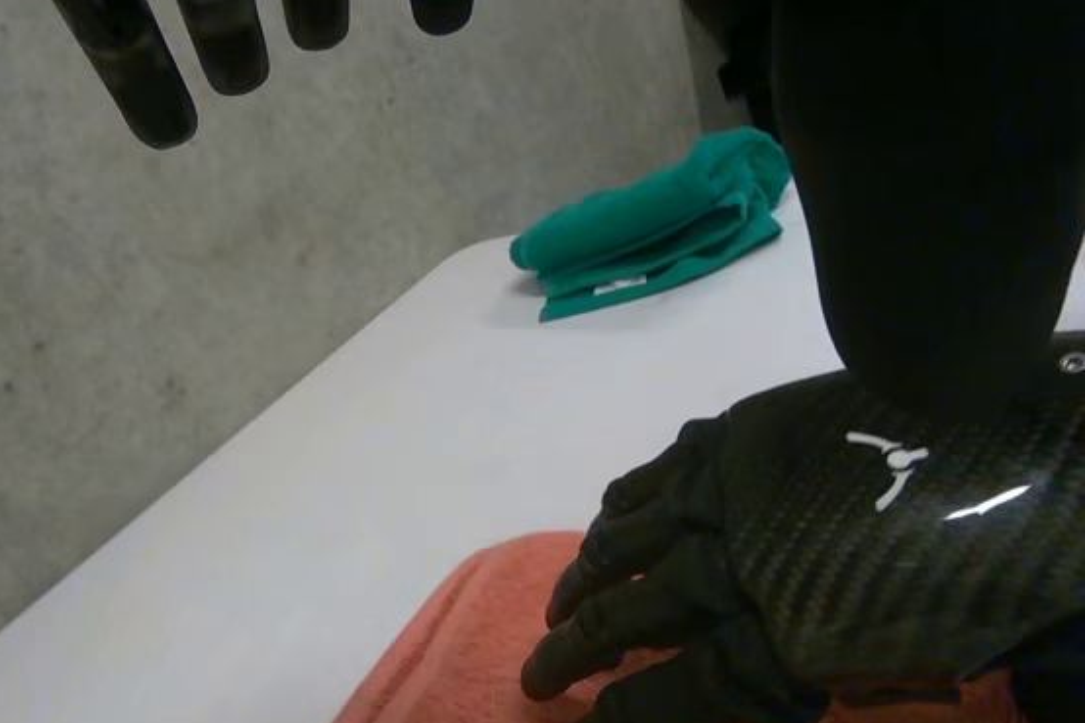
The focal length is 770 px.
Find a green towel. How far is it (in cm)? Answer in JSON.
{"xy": [617, 247], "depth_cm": 64.8}
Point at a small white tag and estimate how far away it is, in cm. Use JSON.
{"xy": [639, 279], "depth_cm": 63.6}
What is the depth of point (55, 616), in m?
0.56
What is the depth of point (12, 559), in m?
0.59
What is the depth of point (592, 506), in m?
0.41
